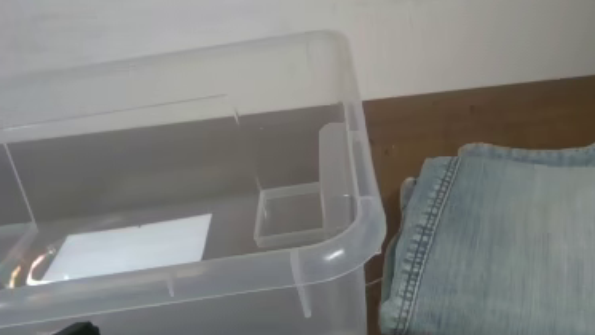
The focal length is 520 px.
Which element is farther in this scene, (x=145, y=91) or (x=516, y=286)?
(x=145, y=91)

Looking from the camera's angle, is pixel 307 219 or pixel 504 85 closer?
pixel 307 219

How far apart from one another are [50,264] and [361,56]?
387 mm

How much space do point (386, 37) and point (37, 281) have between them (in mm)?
427

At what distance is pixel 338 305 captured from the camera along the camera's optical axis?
0.768ft

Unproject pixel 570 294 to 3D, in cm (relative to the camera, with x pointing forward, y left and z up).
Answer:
(27.3, -15.1, -7.1)

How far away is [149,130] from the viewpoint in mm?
456

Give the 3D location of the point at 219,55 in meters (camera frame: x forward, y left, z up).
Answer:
(0.426, 0.062, 0.091)

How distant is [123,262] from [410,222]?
0.23 m

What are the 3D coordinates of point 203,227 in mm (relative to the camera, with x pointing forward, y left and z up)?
(442, 77, -50)

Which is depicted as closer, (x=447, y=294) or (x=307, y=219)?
(x=447, y=294)

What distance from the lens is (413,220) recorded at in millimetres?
319

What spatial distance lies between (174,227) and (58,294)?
0.23 metres

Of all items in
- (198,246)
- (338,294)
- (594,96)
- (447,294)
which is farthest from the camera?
(594,96)

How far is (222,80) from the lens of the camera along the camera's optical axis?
43.6 centimetres

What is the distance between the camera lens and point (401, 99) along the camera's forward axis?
61.8 cm

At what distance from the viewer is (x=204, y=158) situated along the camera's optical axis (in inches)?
18.46

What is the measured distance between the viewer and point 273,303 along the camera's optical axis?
0.760 ft

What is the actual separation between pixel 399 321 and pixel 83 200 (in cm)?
32.5

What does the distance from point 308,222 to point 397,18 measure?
0.950 ft

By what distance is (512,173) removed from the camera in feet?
1.14

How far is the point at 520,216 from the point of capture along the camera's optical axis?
1.038ft

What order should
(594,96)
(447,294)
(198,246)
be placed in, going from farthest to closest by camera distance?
1. (594,96)
2. (198,246)
3. (447,294)
